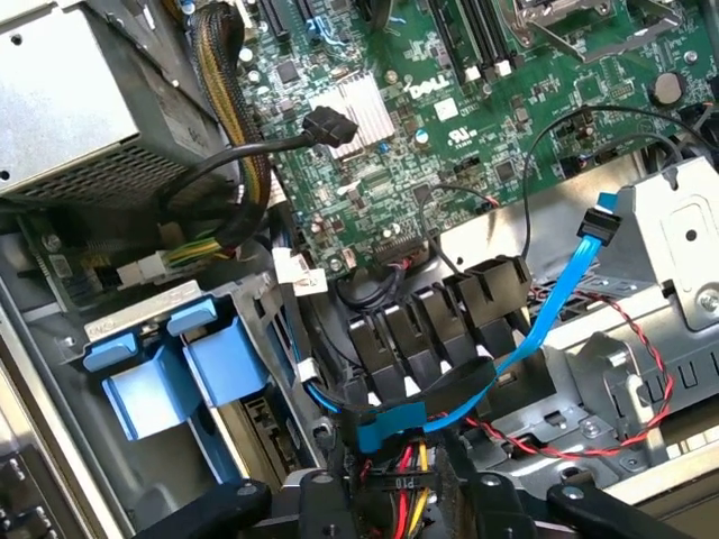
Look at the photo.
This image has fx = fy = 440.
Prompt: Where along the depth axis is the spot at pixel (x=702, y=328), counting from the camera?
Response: 23.1 centimeters

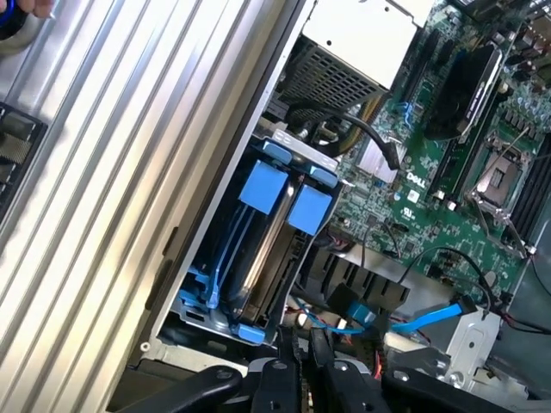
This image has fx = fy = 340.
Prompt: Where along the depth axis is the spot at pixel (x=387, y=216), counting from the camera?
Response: 37.9 centimeters

